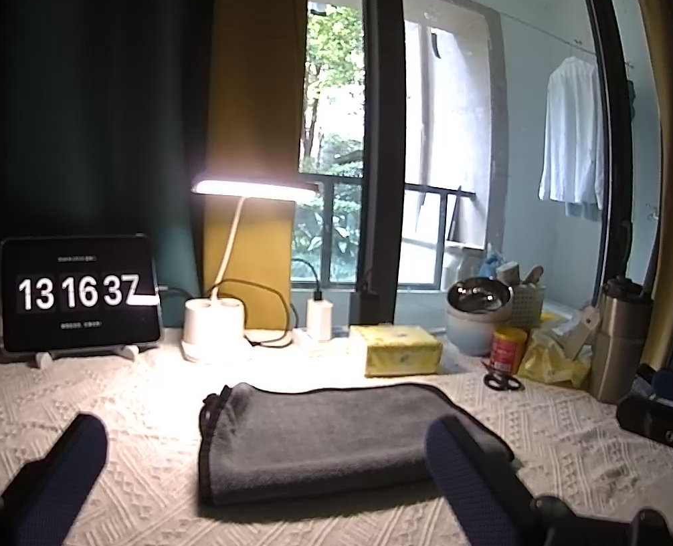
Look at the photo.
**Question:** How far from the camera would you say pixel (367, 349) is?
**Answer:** It's roughly 55.9 centimetres from the lens.

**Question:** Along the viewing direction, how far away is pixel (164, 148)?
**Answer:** 55.9 centimetres, roughly.

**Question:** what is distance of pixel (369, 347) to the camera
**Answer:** 55.8 centimetres from the camera.

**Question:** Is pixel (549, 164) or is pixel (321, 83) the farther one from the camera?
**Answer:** Pixel (321, 83) sits farther back.

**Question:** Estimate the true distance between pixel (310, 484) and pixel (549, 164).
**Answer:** They're about 220.3 centimetres apart.

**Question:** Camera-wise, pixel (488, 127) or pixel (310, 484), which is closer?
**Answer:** I'd say pixel (310, 484).

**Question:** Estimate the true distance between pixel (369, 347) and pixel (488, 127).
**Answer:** Just about 233.1 centimetres.

